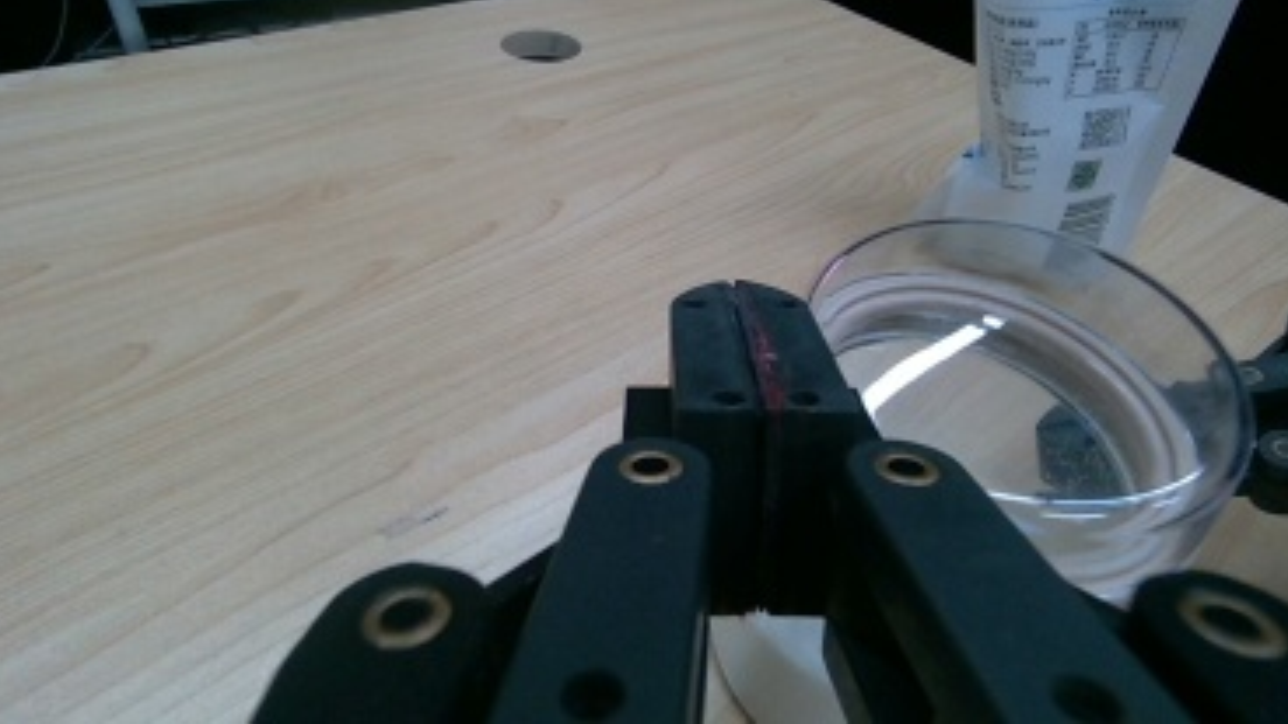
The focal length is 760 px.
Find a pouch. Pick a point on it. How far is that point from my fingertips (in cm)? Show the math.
Where the fingertips would meet: at (723, 355), depth ~ 11.4 cm
Pouch: at (1107, 43), depth ~ 27.0 cm
Ahead = object depth - fingertip depth = 27.0 - 11.4 = 15.6 cm
Right of the fingertips ~ 15.1 cm
Down from the fingertips ~ -10.1 cm
Distance = sqrt(ahead**2 + right**2 + down**2) = sqrt(15.6**2 + 15.1**2 + (-10.1)**2) = 23.9 cm
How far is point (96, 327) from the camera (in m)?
0.257
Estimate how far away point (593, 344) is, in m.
0.276
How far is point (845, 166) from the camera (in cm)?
39.6
